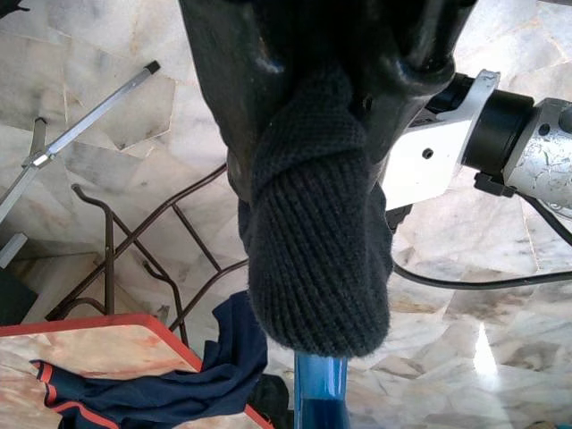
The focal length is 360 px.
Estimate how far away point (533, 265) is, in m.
1.250
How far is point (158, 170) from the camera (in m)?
1.127
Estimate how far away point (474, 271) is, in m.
1.297
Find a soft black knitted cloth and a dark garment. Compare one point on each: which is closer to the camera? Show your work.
Soft black knitted cloth: pixel (316, 236), depth ≈ 5.2 cm
Dark garment: pixel (173, 398), depth ≈ 64.3 cm
Compare the depths: 5.2 < 64.3
Answer: soft black knitted cloth
